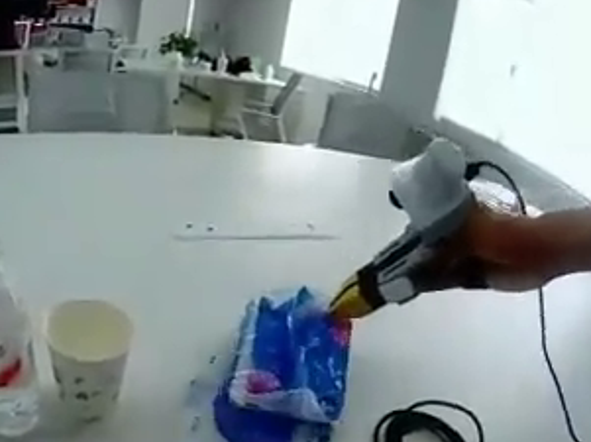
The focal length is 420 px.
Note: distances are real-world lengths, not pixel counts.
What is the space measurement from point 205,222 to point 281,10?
4.938 m

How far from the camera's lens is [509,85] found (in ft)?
8.405

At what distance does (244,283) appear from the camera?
53.8cm

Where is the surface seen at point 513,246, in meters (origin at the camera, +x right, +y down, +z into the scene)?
(0.194, 0.014, 0.330)

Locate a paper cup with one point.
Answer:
(91, 356)

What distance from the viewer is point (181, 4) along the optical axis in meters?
5.563

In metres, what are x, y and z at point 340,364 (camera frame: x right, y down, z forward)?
(0.046, 0.131, 0.373)

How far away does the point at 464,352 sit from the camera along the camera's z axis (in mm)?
538

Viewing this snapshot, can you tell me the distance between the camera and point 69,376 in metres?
0.249

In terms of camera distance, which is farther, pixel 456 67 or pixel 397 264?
pixel 456 67

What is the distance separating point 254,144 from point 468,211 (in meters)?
0.999

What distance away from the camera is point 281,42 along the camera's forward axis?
4886mm

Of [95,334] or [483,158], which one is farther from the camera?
[483,158]

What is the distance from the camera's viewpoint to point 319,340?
1.267ft

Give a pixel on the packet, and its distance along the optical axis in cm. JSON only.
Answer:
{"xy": [281, 380], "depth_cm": 34.1}

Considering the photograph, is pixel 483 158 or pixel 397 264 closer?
pixel 397 264

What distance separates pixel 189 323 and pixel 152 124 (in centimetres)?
94.5

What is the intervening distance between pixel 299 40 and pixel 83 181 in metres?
4.408

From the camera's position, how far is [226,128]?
3751 millimetres
